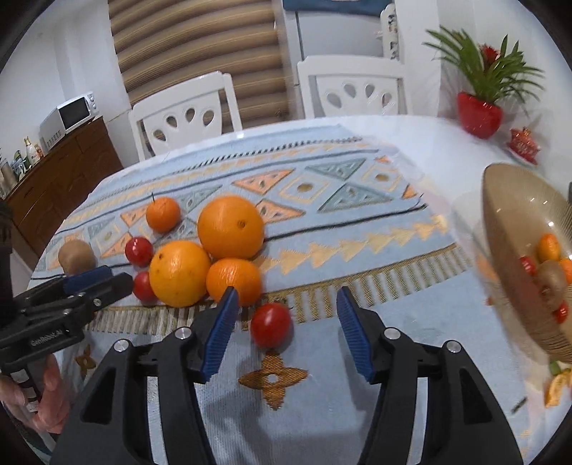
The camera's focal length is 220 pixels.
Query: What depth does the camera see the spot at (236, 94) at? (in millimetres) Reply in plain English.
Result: From the lens, the spot at (236, 94) is about 1419 mm away.
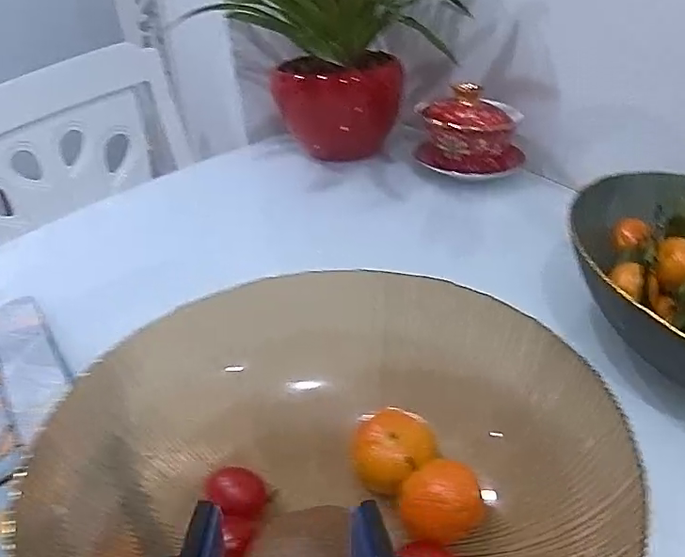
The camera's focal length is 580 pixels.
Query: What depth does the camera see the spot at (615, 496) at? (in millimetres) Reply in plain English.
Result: From the lens, the spot at (615, 496) is about 209 mm away.
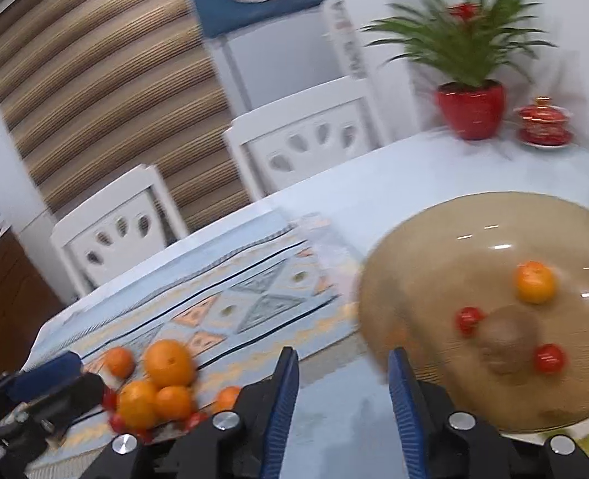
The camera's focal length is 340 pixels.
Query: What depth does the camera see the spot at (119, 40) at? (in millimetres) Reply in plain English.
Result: From the lens, the spot at (119, 40) is about 1443 mm away.
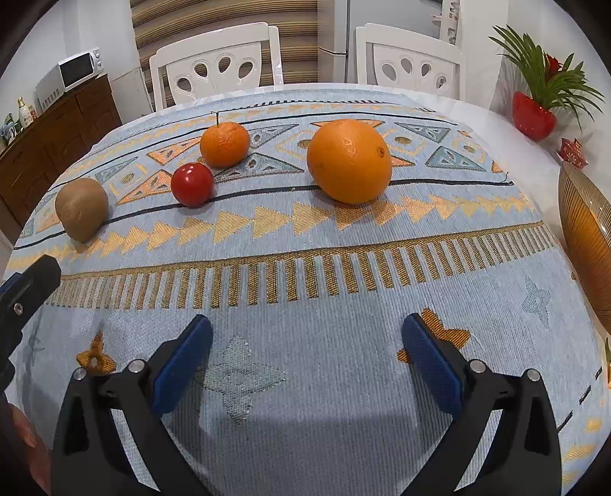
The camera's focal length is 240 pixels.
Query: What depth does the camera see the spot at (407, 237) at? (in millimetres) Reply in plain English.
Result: From the lens, the spot at (407, 237) is about 142 mm away.
